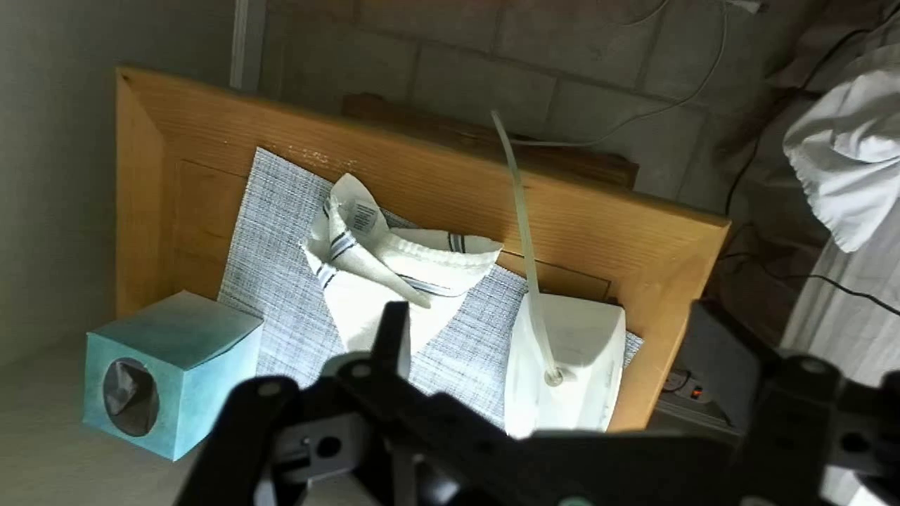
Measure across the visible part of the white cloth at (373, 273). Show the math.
Real span ~ 16.3 cm
Edges: (306, 242), (456, 311)
Apparent span = sqrt((456 - 306)**2 + (311 - 242)**2) = 165 px
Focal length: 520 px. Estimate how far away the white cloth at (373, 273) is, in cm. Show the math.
Depth = focal length * real span / apparent span = 520 * 16.3 / 165 = 51.4 cm
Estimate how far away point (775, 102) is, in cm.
100.9
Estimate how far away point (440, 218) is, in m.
0.522
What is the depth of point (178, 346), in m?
0.530
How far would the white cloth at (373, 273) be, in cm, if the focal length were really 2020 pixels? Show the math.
Depth = focal length * real span / apparent span = 2020 * 16.3 / 165 = 199.6 cm
